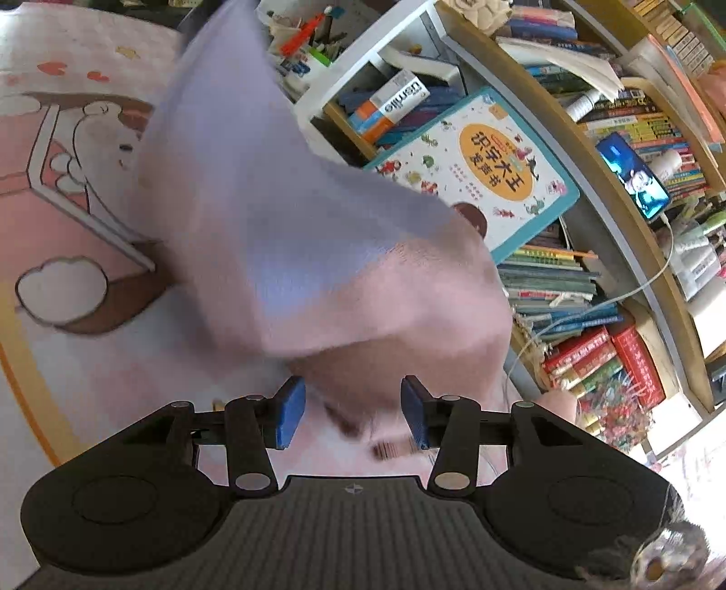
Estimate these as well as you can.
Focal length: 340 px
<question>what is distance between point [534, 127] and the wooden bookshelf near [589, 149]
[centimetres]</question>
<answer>14.6 centimetres</answer>
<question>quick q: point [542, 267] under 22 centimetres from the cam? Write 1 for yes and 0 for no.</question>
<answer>0</answer>
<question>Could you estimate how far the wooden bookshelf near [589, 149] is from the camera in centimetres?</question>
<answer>37.5 centimetres</answer>
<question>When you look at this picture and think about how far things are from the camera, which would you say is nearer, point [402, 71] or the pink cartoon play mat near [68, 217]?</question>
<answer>the pink cartoon play mat near [68, 217]</answer>
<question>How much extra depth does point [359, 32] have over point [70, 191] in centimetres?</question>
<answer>58.7 centimetres</answer>
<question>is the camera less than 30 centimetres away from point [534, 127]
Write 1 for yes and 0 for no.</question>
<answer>0</answer>
